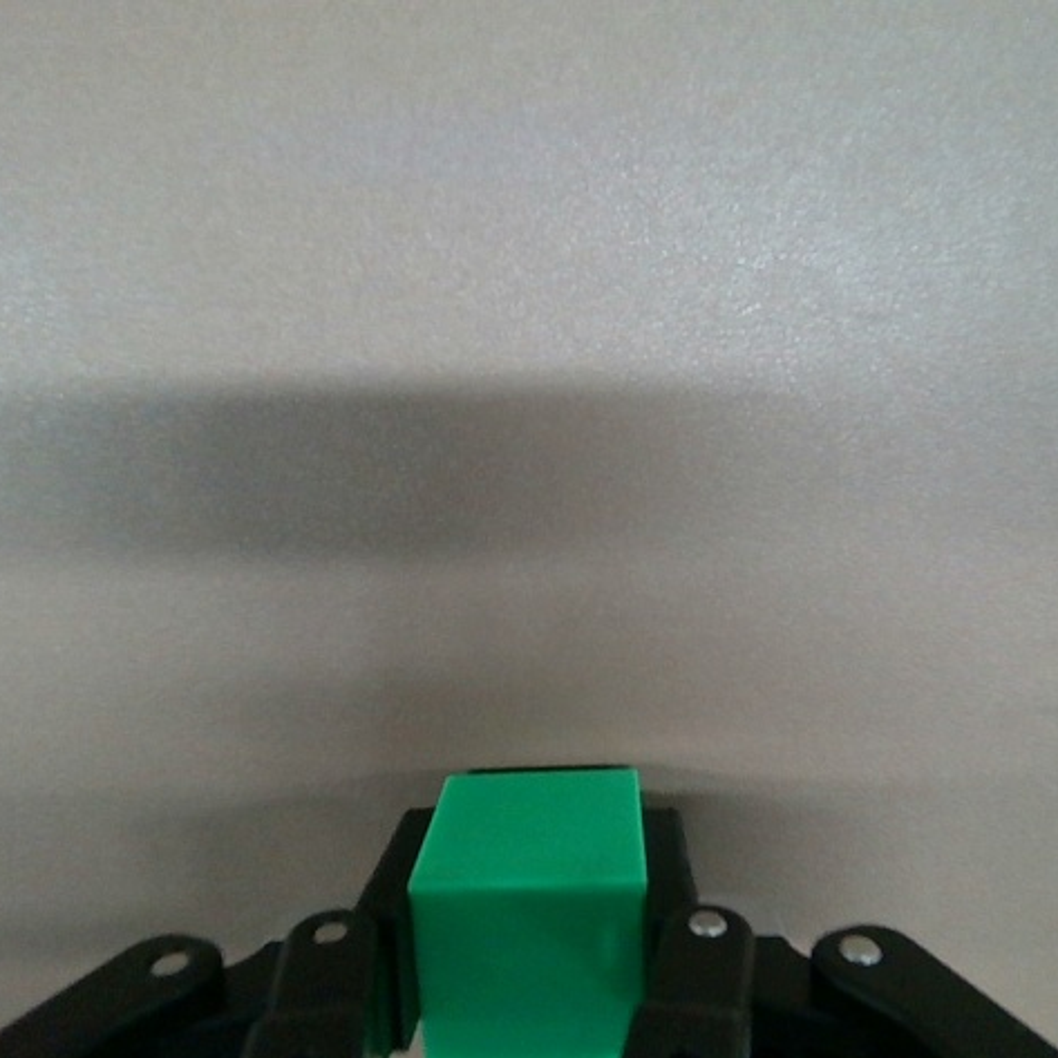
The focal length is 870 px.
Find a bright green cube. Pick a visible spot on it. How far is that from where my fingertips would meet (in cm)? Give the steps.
Where the fingertips would meet: pixel (541, 855), depth ≈ 16.4 cm
Bright green cube: pixel (531, 873), depth ≈ 12.9 cm
Ahead = object depth − fingertip depth = 12.9 − 16.4 = -3.5 cm
Right of the fingertips ≈ 0.1 cm
Down from the fingertips ≈ -1.0 cm
Straight-line distance = √(ahead² + right² + down²) = √((-3.5)² + 0.1² + (-1.0)²) = 3.6 cm
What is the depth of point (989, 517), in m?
0.148
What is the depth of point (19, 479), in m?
0.147
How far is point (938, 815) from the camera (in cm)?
16.0
